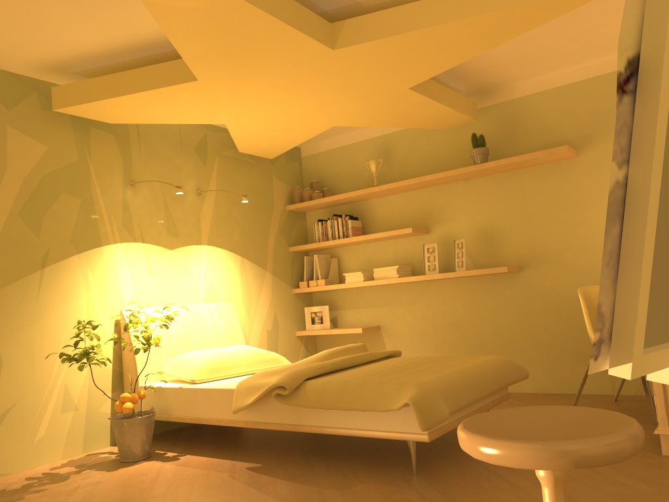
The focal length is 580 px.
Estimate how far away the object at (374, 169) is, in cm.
517.5
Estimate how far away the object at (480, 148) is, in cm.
456.3
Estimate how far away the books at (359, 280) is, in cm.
521.9
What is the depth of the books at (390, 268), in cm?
504.7
